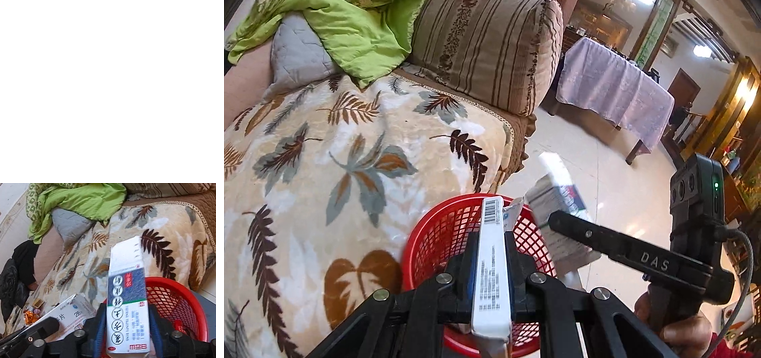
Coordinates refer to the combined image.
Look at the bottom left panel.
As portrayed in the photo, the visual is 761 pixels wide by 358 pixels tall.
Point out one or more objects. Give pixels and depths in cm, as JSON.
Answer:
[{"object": "basket", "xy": [191, 296], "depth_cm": 15.4}, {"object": "blue-and-white medicine box", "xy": [126, 296], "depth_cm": 10.5}, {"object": "green quilt", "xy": [75, 198], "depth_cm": 67.9}]

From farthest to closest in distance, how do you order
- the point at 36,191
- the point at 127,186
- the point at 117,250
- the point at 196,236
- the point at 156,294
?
the point at 36,191, the point at 127,186, the point at 196,236, the point at 156,294, the point at 117,250

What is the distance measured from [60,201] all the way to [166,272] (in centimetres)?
74.4

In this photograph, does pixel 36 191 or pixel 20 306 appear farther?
pixel 20 306

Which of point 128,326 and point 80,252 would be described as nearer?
point 128,326

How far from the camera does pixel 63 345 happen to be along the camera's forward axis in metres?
0.070

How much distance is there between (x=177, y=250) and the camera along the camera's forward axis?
27.5cm

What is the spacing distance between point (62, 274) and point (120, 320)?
0.515m

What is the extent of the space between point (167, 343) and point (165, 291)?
152 mm

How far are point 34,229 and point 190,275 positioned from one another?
0.986 meters

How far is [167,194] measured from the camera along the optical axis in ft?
1.174

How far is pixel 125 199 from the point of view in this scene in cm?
64.0

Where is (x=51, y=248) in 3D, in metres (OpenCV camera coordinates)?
(-0.389, -0.151, 0.880)

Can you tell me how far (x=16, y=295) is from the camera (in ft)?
2.759

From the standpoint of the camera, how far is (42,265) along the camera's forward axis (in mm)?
889

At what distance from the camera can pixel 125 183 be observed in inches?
22.73

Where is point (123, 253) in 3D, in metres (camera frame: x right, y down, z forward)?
(0.015, -0.016, 0.131)

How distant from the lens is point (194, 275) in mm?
310
